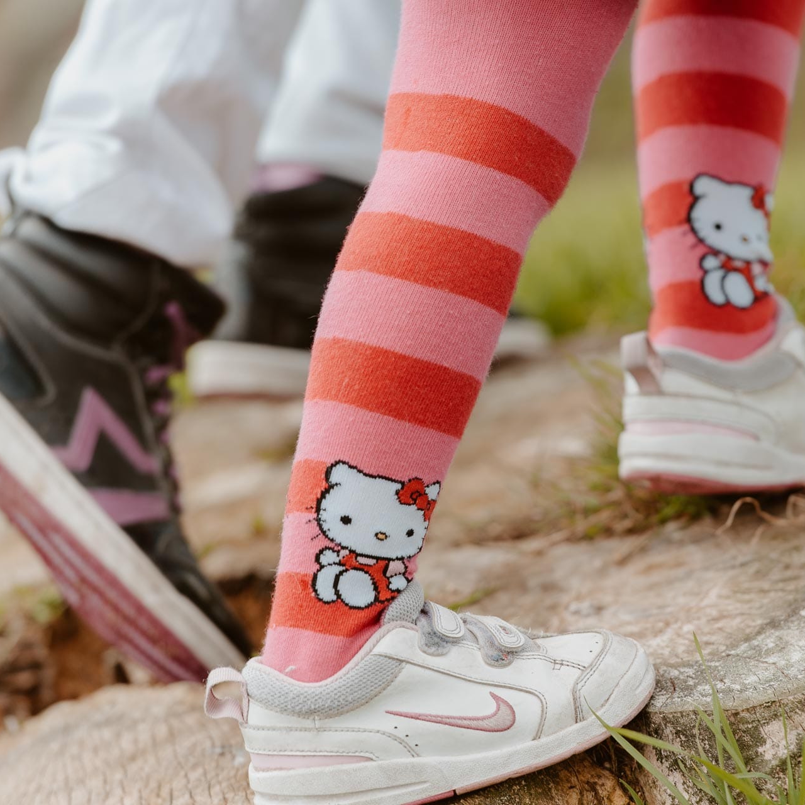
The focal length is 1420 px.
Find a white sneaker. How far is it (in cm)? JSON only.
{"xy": [746, 419], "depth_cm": 68.3}
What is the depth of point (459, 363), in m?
0.531
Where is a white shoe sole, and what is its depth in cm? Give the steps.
Pixel: (451, 769)
Edge pixels: (258, 804), (649, 700)
Span in the image = sqrt((649 - 258)^2 + (804 - 700)^2) = 405 px
Actual span: about 15.4 cm
Depth = focal length * actual span / span in the image = 1420 * 15.4 / 405 = 54.0 cm
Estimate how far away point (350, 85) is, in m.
1.011
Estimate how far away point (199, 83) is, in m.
0.729
